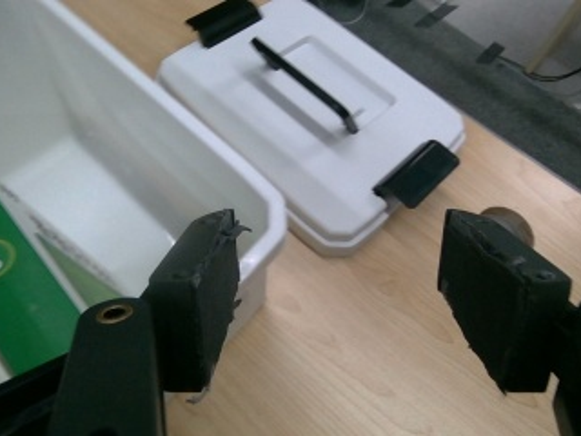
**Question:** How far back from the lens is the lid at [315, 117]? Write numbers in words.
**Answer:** Thirty-three centimetres.

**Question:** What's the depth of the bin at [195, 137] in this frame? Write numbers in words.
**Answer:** Nineteen centimetres.

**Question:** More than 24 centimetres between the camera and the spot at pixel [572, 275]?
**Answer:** Yep.

